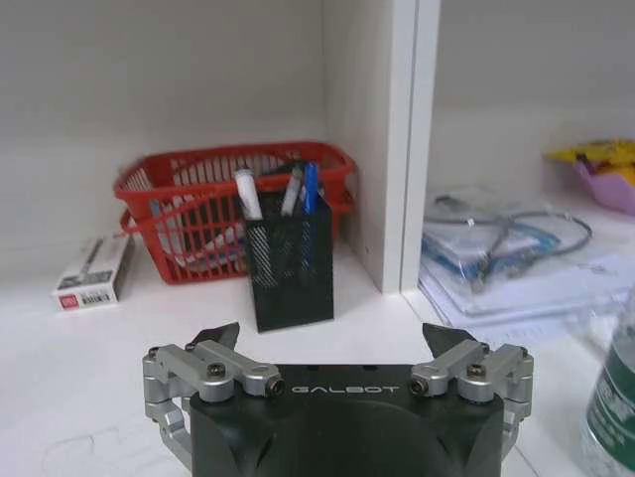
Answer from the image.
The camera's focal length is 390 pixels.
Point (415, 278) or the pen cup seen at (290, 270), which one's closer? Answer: the pen cup seen at (290, 270)
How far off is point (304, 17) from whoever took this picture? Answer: 19.0 inches
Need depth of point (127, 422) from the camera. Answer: 10.4 inches
